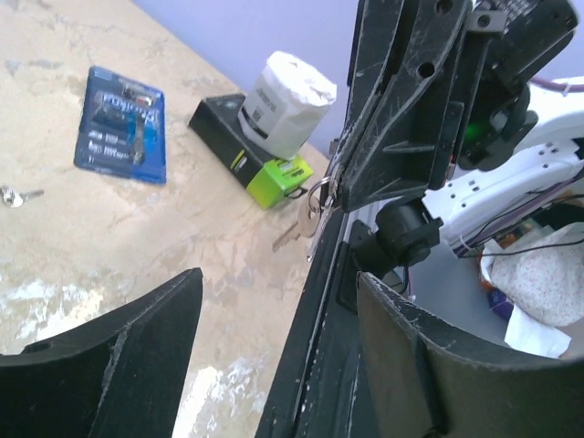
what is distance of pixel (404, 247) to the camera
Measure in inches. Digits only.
19.1
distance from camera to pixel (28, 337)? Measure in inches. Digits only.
11.0
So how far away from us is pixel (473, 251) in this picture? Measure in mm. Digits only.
825
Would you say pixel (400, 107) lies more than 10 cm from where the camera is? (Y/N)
Y
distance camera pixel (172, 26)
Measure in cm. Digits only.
71.8
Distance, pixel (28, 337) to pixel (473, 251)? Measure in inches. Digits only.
32.6
